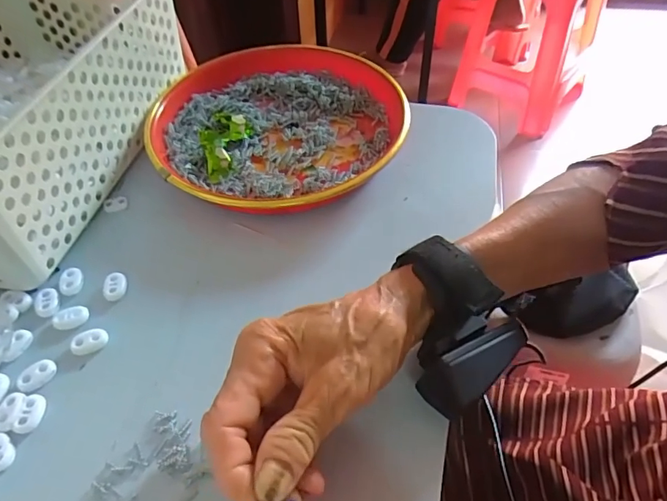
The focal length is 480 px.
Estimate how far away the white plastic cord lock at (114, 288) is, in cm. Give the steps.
Edges: (114, 272), (114, 301)
True size ≈ 2.0 cm
Size in the image = 301 - 272 = 29 px
Distance = focal length × true size / size in the image = 480 × 2.0 / 29 = 33.1 cm
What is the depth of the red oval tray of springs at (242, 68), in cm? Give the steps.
Edges: (143, 136), (410, 121)
True size ≈ 23.1 cm
Size in the image = √((410 - 143)² + (136 - 121)²) = 267 px
Distance = focal length × true size / size in the image = 480 × 23.1 / 267 = 41.5 cm
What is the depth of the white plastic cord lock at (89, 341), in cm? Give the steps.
Edges: (70, 348), (108, 335)
True size ≈ 2.5 cm
Size in the image = √((108 - 70)² + (348 - 335)²) = 40 px
Distance = focal length × true size / size in the image = 480 × 2.5 / 40 = 30.0 cm
